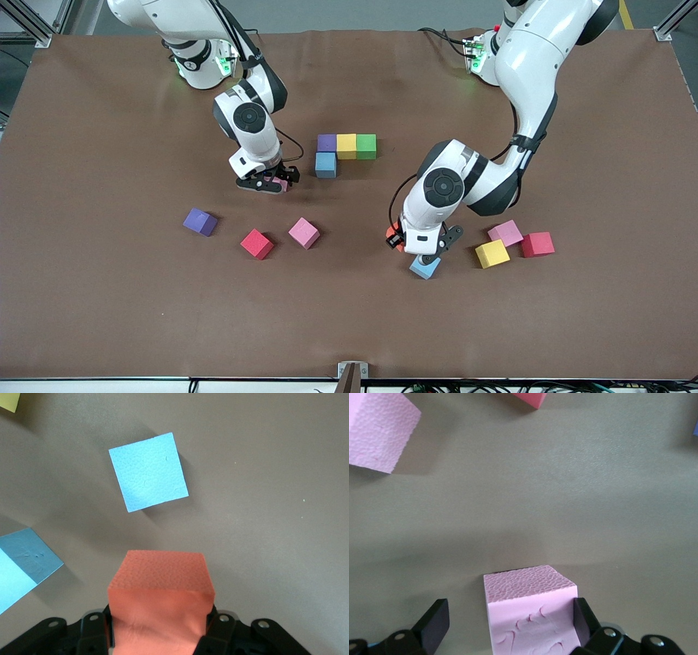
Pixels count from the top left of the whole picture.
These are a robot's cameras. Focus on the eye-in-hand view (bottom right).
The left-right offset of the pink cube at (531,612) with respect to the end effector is 15 millimetres right.
